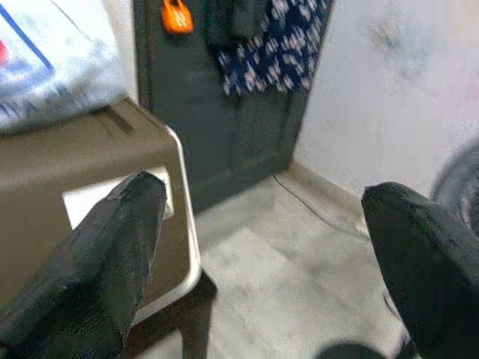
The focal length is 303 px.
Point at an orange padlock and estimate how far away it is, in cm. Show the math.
Location: (178, 15)
Opposite edges: (161, 16), (191, 16)
Span in pixels = 191 - 161 = 30 px
Real span ≈ 7.4 cm
Distance = focal length × real span / span in pixels = 303 × 7.4 / 30 = 74.7 cm
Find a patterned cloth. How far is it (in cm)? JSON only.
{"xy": [278, 44], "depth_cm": 97.5}
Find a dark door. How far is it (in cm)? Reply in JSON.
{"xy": [224, 112], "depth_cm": 104.3}
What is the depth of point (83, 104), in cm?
34.6
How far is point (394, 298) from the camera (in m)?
0.085
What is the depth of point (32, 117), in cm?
30.5
